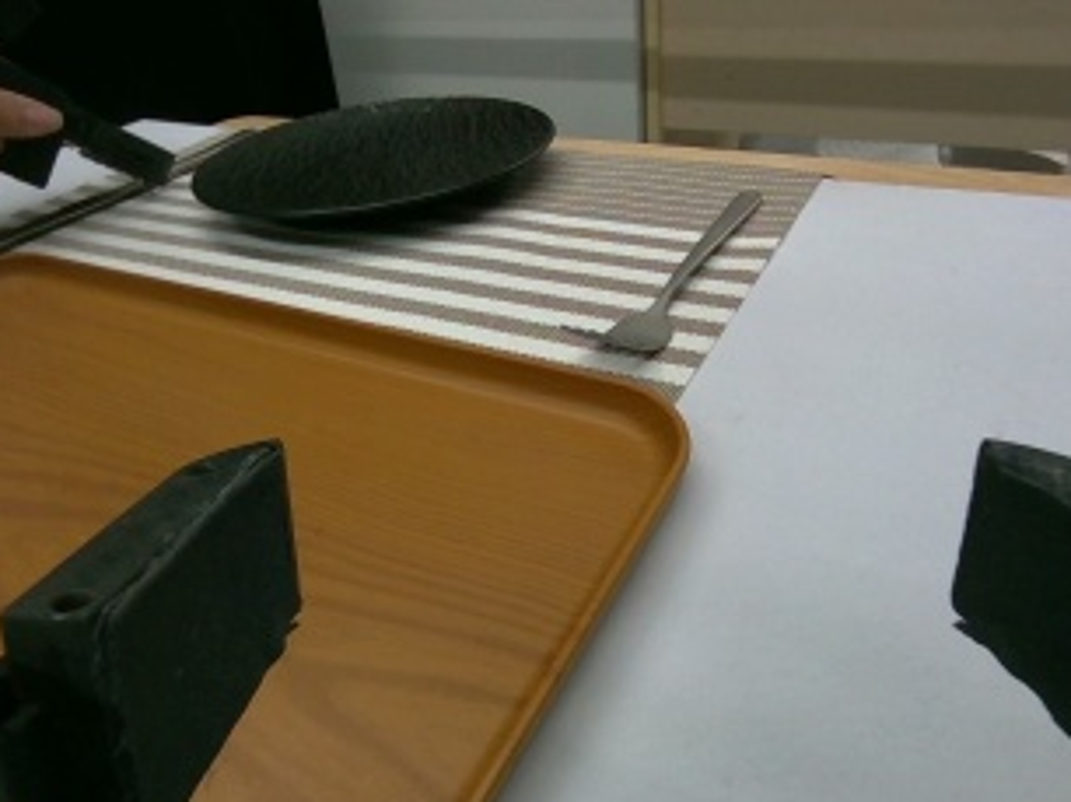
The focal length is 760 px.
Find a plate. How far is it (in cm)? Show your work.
Position in the image: (383, 155)
Edges: (193, 188), (556, 128)
Size in pixels = √((556 − 193)² + (188 − 128)²) = 368 px
True size ≈ 20.6 cm
Depth = focal length × true size / size in pixels = 760 × 20.6 / 368 = 42.5 cm
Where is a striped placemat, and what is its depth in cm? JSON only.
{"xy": [554, 253], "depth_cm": 35.1}
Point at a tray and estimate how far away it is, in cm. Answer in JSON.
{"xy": [43, 376], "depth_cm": 29.5}
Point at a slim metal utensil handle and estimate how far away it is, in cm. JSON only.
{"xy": [750, 201], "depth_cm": 37.9}
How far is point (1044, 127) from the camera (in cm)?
121.2
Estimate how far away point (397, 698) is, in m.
0.166
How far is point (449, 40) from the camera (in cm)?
155.0
